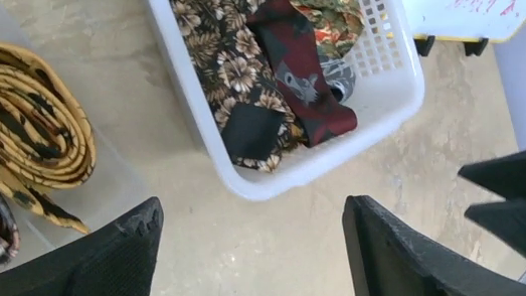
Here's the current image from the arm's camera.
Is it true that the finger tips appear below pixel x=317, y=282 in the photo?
no
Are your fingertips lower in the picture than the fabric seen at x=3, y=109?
yes
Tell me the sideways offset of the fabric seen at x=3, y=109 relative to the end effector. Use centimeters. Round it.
left 18
